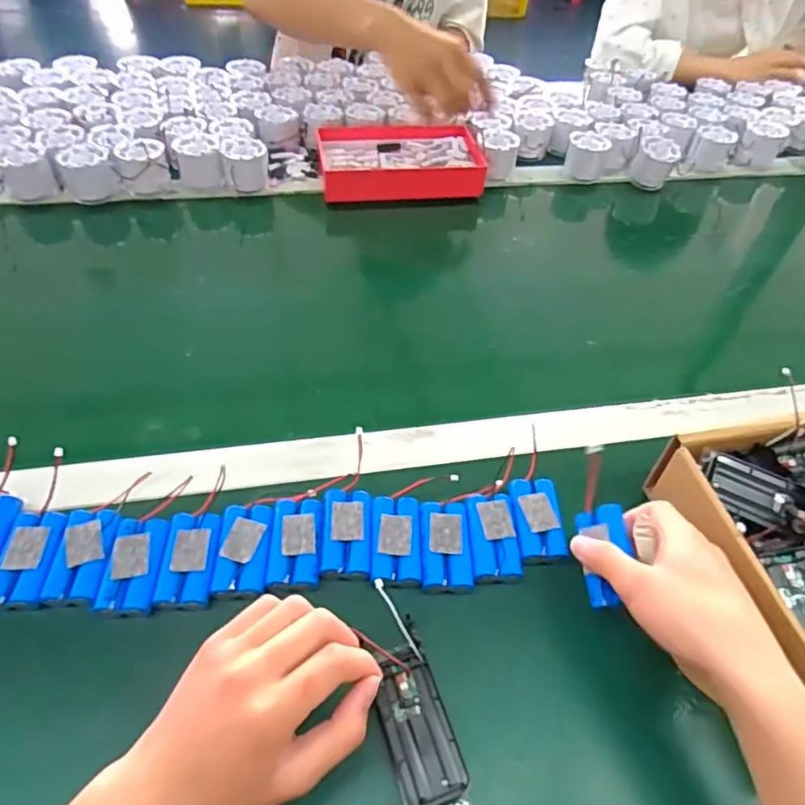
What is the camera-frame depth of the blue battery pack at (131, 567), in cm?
40.6
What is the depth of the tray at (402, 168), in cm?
79.3
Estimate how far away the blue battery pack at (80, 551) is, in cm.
41.0
